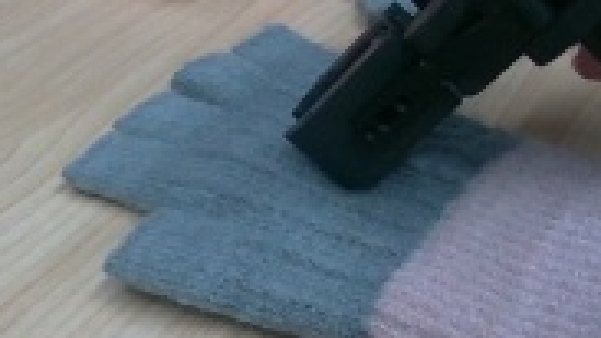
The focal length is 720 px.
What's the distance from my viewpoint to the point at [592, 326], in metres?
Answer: 0.139 m
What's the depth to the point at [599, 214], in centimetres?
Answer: 16.5 cm
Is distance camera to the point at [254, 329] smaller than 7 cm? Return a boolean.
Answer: false
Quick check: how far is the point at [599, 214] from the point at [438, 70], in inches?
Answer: 1.9 in
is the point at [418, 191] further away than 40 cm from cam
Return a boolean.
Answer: false
